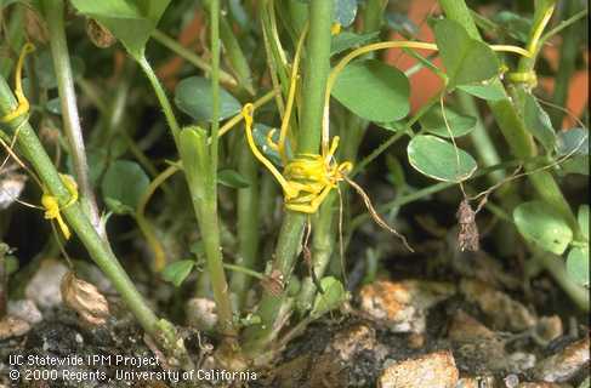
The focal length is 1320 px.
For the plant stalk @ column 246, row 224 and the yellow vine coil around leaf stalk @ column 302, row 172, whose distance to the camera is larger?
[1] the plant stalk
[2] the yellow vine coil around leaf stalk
1
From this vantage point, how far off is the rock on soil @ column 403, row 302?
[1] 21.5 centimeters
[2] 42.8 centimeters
1
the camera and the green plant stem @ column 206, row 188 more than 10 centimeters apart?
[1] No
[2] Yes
2
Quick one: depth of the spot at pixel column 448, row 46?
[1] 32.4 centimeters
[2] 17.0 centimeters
2
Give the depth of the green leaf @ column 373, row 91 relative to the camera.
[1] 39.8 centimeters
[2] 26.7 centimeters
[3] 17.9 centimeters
3
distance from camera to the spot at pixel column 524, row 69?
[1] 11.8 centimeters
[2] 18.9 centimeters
2
